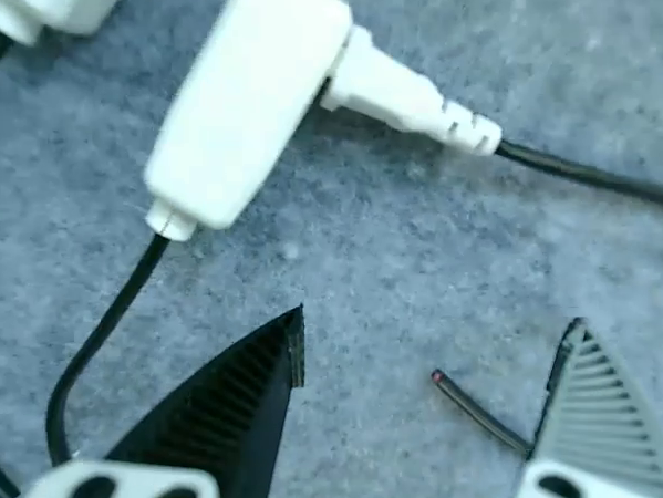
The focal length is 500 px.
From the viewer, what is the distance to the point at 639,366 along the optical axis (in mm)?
139

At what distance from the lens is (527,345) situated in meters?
0.137

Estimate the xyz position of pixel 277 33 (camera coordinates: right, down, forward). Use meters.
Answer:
(-0.010, -0.038, 0.090)

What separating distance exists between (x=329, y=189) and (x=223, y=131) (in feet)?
0.126

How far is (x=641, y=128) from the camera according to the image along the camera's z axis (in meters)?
0.122

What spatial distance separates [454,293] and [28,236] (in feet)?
0.367

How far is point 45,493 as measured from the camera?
6.9 cm

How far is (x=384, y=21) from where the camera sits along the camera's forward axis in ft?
0.379

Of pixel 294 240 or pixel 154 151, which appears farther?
pixel 294 240

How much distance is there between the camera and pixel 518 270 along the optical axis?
13.2 centimetres

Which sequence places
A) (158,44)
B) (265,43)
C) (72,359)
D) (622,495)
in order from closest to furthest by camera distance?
(622,495), (265,43), (158,44), (72,359)

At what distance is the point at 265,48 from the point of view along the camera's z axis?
0.091 m

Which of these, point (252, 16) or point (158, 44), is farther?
point (158, 44)

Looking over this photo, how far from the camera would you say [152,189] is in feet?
0.317

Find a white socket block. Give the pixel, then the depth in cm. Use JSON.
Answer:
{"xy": [242, 100], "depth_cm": 9.3}

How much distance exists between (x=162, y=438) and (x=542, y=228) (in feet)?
0.332

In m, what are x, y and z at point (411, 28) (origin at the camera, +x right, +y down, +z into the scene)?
(0.018, -0.051, 0.116)

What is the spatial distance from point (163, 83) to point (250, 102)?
38mm
